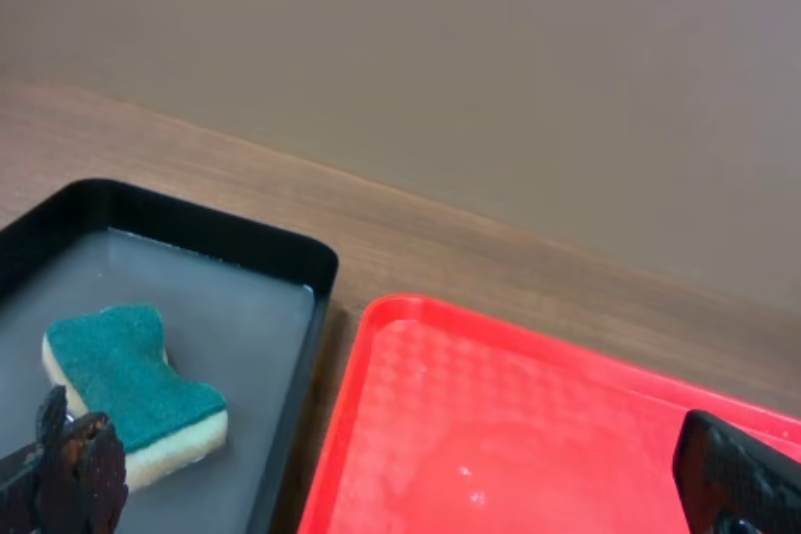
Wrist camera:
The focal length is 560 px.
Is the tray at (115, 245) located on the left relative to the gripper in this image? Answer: yes
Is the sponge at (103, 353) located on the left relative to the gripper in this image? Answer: yes
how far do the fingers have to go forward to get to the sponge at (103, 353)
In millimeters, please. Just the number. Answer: 142
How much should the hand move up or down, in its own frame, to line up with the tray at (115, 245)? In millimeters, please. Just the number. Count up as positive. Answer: -94
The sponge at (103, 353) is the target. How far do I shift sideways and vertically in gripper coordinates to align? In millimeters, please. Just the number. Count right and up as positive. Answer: [-141, -89]
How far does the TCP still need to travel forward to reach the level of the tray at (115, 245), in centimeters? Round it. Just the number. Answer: 27
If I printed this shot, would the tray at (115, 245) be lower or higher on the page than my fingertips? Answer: higher
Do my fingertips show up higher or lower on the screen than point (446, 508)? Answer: higher
